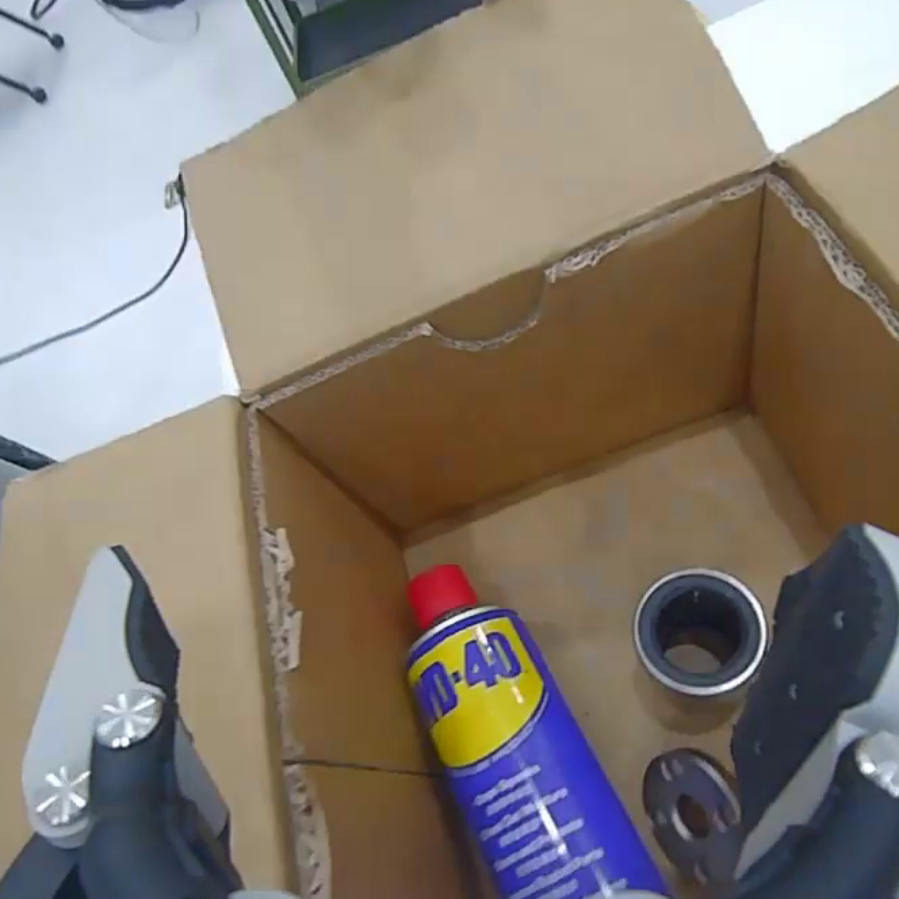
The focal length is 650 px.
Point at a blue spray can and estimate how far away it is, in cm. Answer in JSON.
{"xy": [549, 823], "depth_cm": 25.0}
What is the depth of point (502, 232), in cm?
25.1
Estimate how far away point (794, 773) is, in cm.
7.6
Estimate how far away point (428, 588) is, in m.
0.326
